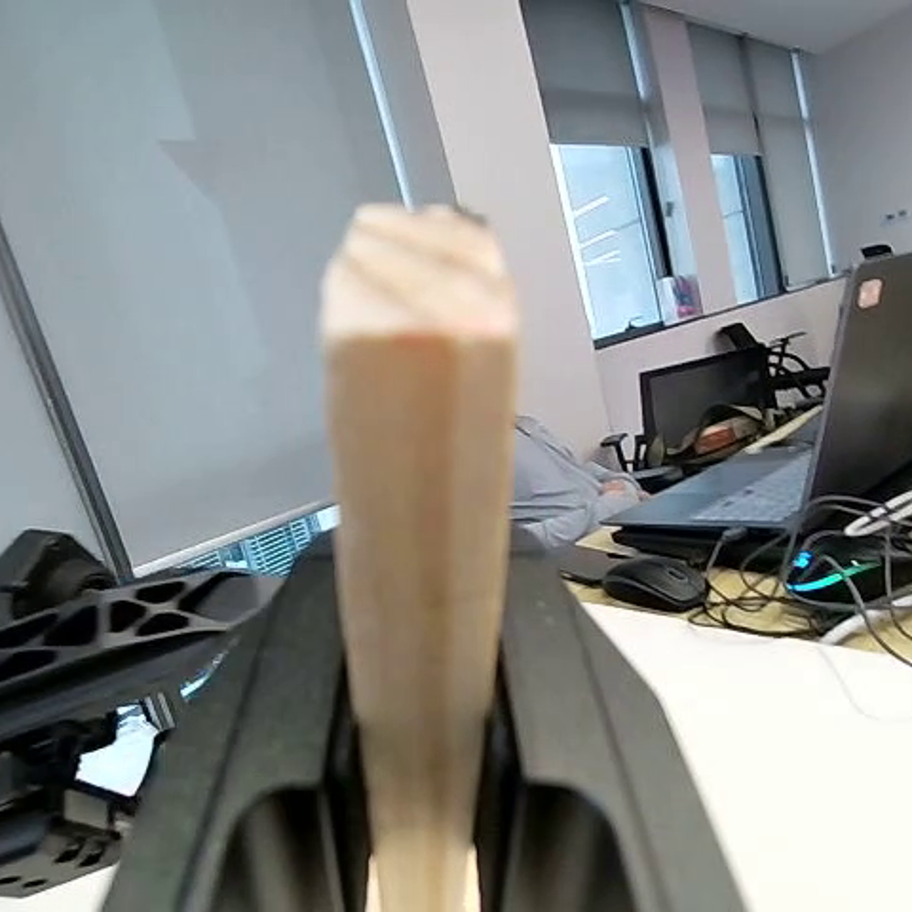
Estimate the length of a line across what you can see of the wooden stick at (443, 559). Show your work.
True span ~ 1.7 cm
Edge pixels: (339, 559), (506, 559)
Span in the image = 506 - 339 = 167 px
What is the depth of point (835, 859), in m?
0.262
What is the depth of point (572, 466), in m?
1.302
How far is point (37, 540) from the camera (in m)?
0.182
